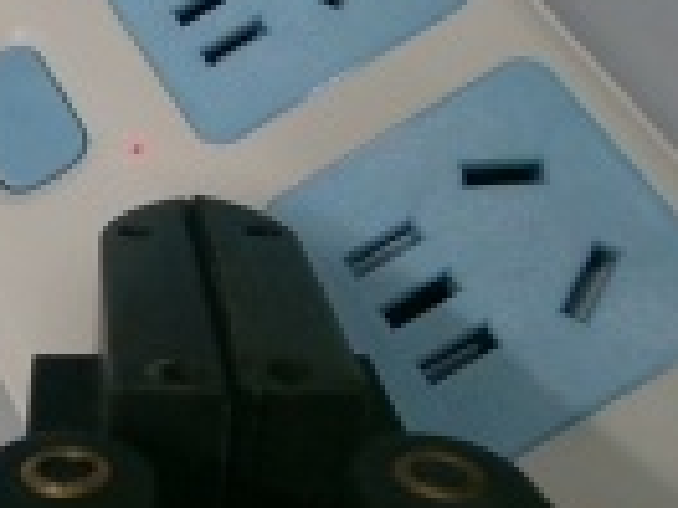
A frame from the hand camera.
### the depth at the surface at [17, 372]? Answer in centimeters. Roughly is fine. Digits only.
10

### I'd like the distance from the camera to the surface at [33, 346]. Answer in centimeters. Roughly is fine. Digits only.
10

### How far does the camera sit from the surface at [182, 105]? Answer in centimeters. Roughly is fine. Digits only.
12

